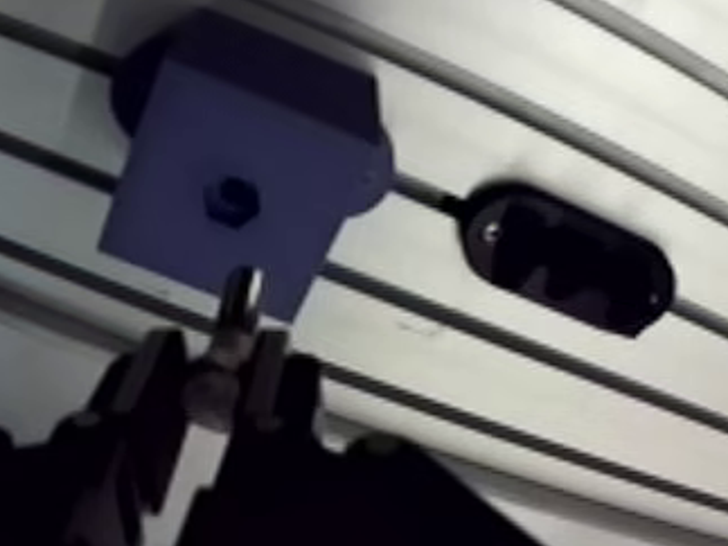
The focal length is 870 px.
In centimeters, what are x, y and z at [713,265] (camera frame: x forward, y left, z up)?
(37.4, -16.0, 0.4)

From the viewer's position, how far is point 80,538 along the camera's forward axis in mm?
107

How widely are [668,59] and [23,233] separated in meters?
0.288

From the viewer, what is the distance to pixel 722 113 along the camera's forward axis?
336mm

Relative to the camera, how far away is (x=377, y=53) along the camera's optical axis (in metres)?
0.331

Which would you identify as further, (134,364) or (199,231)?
(199,231)

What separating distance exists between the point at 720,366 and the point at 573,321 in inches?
3.64

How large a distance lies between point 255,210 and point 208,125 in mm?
35

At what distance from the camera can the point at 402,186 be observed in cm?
36.1

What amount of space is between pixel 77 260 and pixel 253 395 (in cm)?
25.4

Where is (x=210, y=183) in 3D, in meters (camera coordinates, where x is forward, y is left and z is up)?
(0.279, 0.050, 0.029)

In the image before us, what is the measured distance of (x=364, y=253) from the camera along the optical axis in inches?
14.60

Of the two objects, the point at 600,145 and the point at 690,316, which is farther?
the point at 690,316

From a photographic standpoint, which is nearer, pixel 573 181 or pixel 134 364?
pixel 134 364

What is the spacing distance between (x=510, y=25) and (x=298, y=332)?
0.165 m

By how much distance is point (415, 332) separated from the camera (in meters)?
0.391

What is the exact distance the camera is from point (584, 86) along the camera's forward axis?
33.2 centimetres

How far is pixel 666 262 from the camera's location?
0.362 metres

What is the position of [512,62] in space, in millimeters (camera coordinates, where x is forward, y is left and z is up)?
(327, -58, 82)

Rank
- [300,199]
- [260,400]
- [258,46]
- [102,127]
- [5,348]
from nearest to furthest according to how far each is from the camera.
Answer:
[260,400]
[300,199]
[258,46]
[102,127]
[5,348]

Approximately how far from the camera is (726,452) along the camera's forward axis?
433 millimetres

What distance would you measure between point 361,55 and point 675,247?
16.3cm

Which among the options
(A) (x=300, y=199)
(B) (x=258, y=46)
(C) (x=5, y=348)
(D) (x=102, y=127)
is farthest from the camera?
(C) (x=5, y=348)
